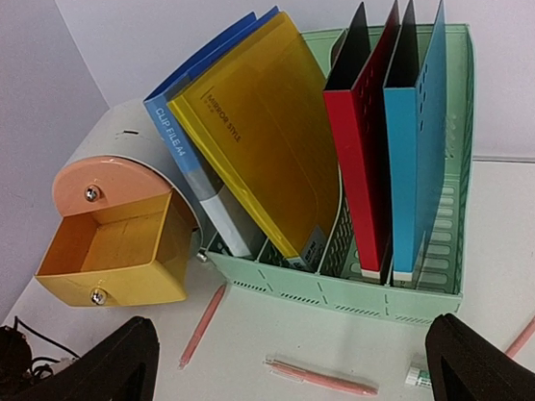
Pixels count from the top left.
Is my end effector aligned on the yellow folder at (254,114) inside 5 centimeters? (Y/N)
Y
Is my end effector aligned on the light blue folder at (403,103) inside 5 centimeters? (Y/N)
N
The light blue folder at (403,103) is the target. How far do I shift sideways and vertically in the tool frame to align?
right: 6.9 centimeters / up: 3.9 centimeters
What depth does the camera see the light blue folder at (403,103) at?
roughly 19.3 centimeters
